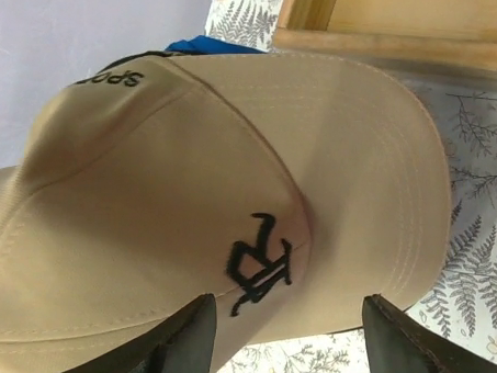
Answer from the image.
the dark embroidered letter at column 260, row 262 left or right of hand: Left
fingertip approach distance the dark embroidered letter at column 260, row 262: 32 millimetres
